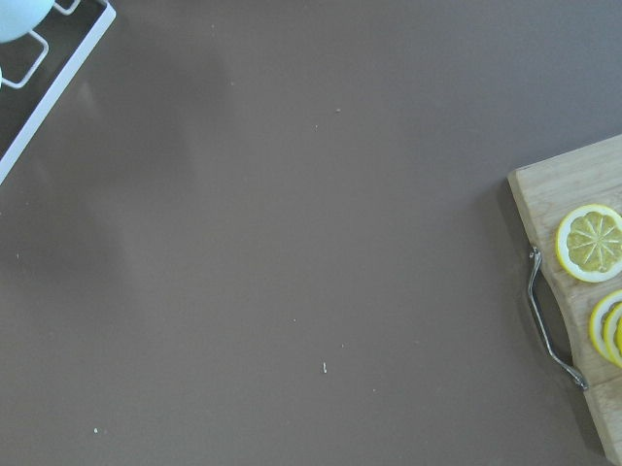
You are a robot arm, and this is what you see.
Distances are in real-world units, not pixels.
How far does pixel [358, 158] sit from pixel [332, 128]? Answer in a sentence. A string stretched from pixel [332, 128] to pixel [358, 158] would measure 1.3 inches.
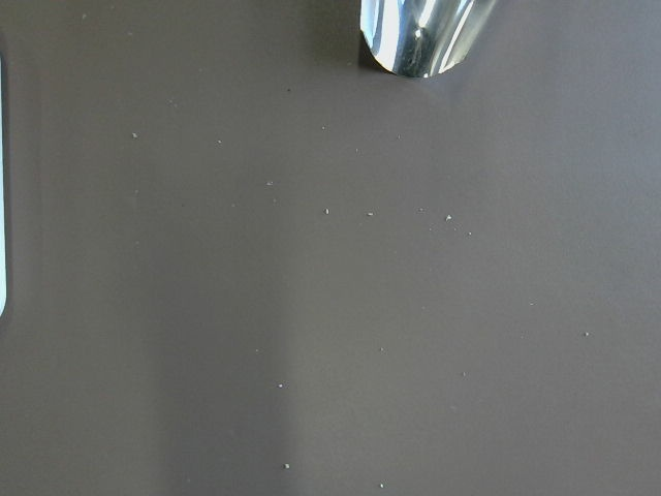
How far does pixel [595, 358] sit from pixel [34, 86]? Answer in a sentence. A string stretched from pixel [34, 86] to pixel [595, 358] would measure 16.5 inches.
